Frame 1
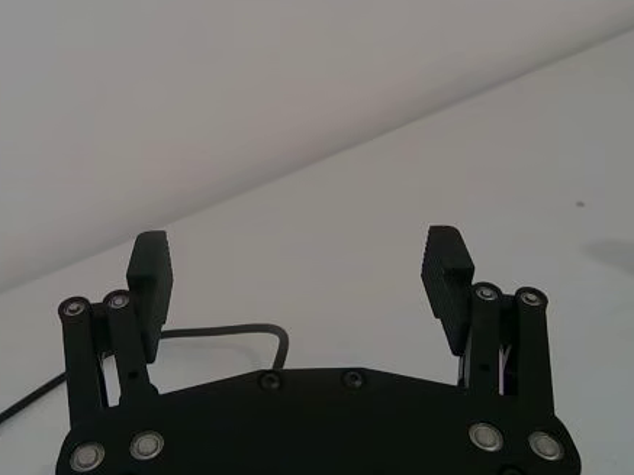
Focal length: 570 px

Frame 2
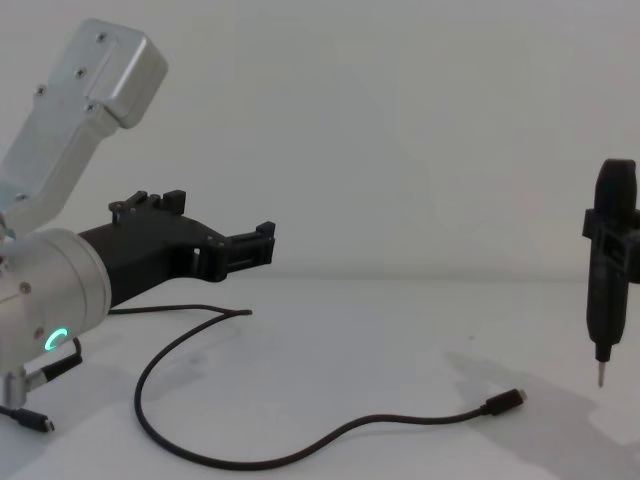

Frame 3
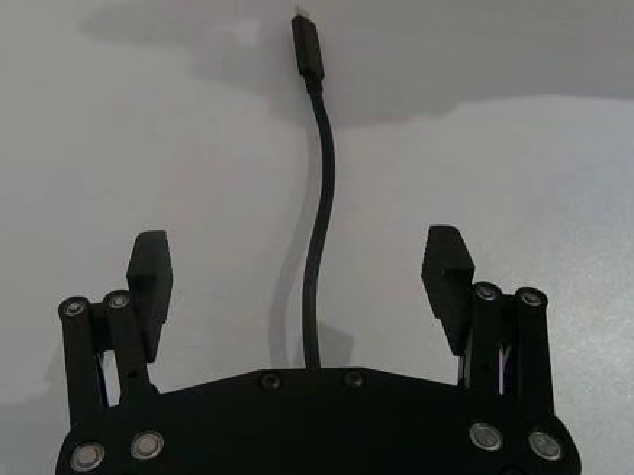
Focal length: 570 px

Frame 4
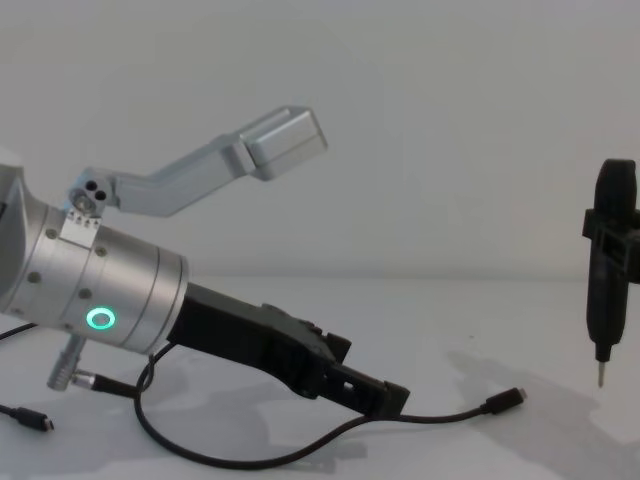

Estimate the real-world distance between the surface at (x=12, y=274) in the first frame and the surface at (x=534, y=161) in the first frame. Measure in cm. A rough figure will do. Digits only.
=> 41
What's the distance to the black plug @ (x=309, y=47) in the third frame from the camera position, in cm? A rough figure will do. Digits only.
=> 27
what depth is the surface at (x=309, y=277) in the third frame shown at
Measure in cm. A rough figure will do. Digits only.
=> 22
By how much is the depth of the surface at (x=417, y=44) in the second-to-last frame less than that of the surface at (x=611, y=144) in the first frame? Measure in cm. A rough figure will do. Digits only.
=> 18
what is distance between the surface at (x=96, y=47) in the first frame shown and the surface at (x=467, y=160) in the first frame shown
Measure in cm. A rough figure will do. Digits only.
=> 30
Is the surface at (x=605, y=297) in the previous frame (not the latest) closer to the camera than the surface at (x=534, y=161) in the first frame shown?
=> Yes
